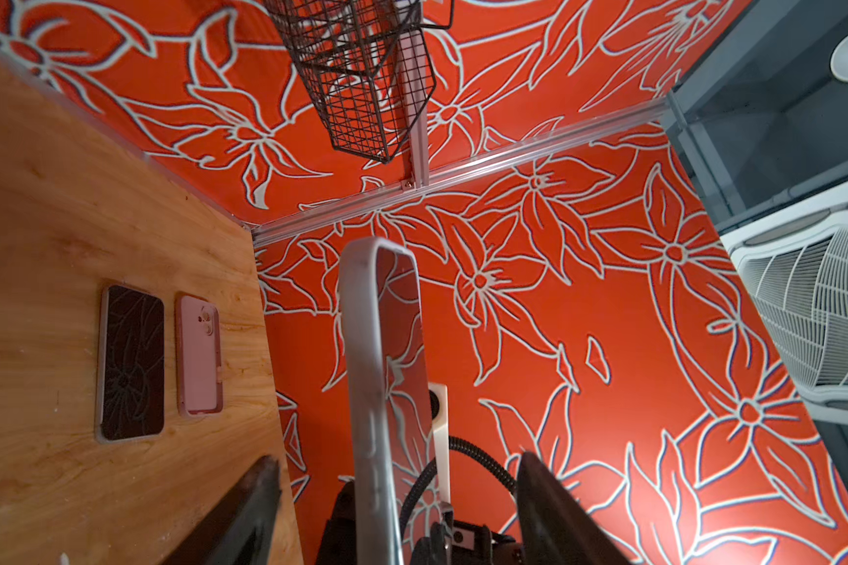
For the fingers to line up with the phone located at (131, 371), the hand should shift 0.266m to the left.
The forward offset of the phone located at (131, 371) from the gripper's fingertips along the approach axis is 0.208m.
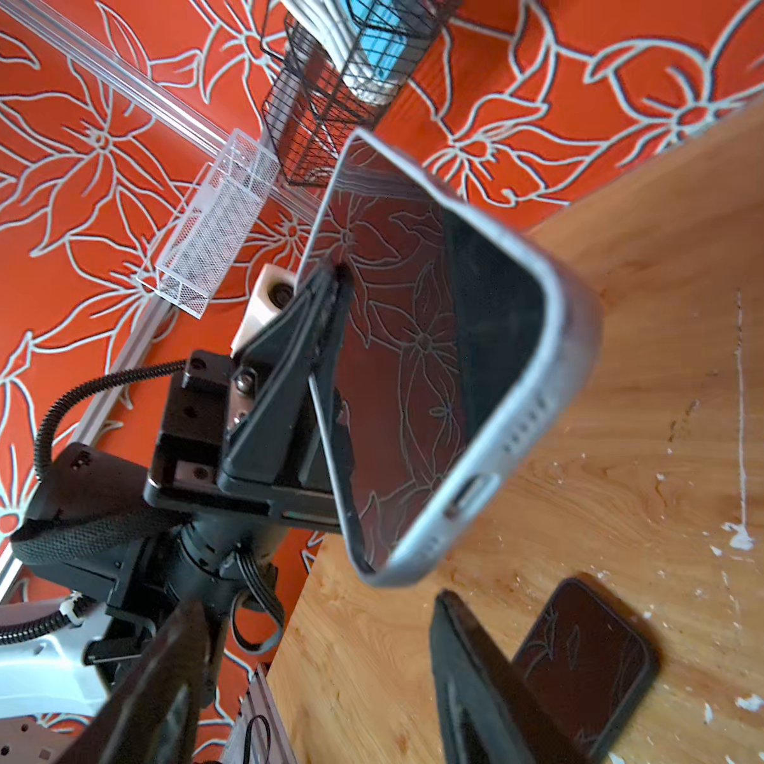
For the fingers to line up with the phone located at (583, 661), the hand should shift 0.171m to the right.
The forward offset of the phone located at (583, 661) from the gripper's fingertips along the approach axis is 0.104m.
